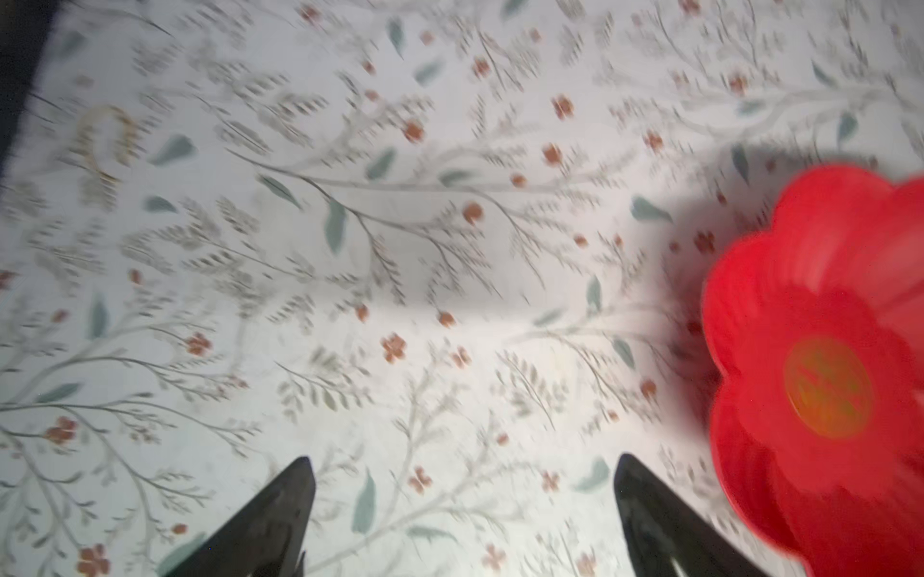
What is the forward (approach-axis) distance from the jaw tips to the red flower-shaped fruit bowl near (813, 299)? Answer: 13.8 centimetres
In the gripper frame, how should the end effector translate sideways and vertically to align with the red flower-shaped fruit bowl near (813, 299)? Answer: Right by 25.2 centimetres, down by 2.2 centimetres
